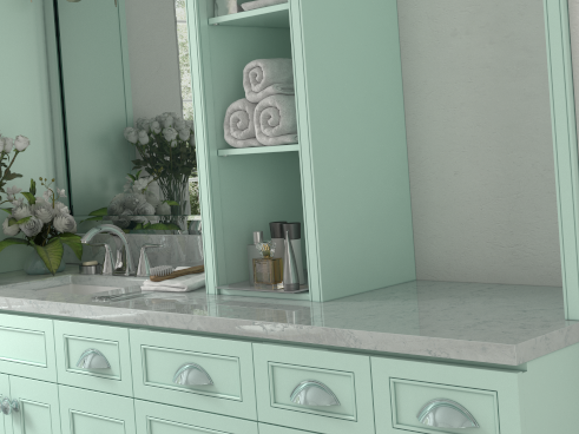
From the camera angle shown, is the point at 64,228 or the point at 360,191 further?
the point at 64,228

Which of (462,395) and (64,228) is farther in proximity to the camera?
(64,228)

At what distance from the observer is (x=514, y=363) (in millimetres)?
2220

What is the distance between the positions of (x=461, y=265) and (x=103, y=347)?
113 cm

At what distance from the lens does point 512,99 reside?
299cm

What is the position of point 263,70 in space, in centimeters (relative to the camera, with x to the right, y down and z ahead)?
(-8, -44, 314)

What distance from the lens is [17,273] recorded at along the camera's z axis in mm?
4389

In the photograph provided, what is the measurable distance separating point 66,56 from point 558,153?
2672mm

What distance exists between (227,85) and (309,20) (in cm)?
48

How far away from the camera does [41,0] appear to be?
4557 millimetres

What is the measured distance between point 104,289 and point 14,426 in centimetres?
64

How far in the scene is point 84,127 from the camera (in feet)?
14.6

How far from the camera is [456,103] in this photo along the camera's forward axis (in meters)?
3.12

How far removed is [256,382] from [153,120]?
1.63m

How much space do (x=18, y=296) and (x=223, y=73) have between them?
107 cm

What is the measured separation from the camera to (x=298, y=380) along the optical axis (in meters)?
2.69

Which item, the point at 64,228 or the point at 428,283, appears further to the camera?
the point at 64,228

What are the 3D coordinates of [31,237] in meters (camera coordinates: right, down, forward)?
(-1.04, 0.08, 4.24)

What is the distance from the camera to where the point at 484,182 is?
309 centimetres

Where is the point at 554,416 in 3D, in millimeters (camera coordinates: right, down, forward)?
(588, 441, 2336)

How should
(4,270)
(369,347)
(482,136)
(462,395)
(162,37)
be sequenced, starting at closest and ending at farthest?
(462,395) → (369,347) → (482,136) → (162,37) → (4,270)

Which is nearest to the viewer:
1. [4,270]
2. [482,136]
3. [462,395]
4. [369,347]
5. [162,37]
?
[462,395]

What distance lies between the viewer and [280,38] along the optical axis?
11.5 ft
